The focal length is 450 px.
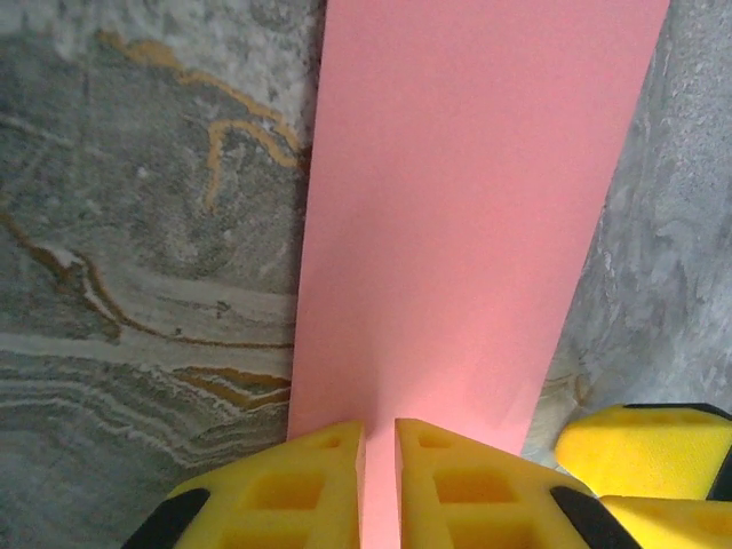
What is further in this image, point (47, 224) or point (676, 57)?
point (676, 57)

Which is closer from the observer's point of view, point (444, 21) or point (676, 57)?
point (444, 21)

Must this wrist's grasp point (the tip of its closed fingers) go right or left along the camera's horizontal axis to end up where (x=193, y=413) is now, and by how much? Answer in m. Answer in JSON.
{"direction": "left", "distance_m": 0.029}

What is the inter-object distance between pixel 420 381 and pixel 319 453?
38 millimetres

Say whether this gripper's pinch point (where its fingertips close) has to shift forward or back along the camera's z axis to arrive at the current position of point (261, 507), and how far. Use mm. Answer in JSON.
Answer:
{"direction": "back", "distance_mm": 27}

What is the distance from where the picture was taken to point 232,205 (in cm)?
6.1

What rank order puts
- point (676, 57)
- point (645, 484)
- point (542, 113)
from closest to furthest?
1. point (542, 113)
2. point (676, 57)
3. point (645, 484)

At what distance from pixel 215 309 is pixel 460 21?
6.1 centimetres

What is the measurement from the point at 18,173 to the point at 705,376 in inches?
16.26

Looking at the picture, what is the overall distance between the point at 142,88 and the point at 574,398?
0.580ft

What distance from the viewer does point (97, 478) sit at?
64mm

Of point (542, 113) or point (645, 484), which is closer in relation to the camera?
point (542, 113)

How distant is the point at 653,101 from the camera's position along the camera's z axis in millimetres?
124

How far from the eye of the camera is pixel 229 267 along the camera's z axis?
0.064 m

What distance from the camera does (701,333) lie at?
268mm

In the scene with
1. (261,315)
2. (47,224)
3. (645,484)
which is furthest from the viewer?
(645,484)

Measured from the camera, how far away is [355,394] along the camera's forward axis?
9.2 cm

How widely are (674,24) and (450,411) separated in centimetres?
11.7

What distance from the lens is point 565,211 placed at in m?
0.118

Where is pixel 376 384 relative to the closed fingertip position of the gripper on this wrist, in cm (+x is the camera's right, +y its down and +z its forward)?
(0.0, -1.2, 0.2)

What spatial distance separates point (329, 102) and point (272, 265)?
0.026 m

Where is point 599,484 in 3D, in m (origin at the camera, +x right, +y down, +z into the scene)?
(0.089, 0.082, 0.173)

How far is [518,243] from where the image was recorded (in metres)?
0.110

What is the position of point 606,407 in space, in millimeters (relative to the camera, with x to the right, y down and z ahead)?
(108, 61, 205)

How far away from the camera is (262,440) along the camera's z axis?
0.266 feet

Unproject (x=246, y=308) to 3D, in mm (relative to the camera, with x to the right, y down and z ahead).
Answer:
(-19, 5, 69)

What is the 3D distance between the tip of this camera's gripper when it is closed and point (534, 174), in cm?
7.0
